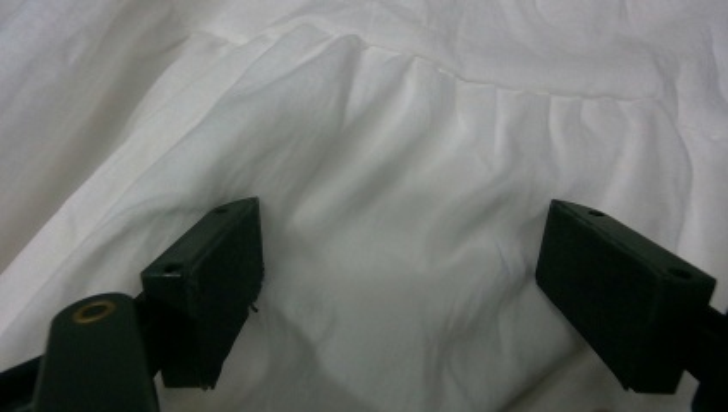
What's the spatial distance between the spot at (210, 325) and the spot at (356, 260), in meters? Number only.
0.040
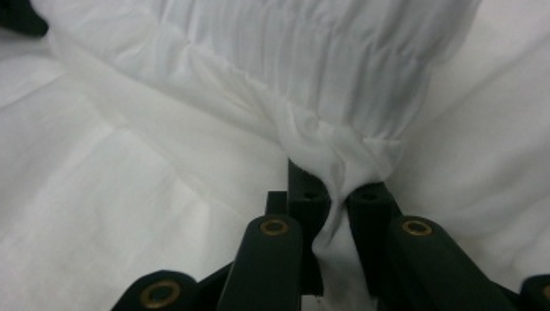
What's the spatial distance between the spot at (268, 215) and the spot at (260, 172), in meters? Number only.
0.048
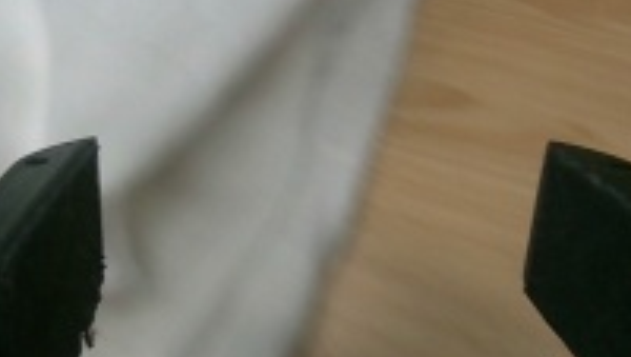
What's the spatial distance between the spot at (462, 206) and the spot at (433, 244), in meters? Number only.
0.014
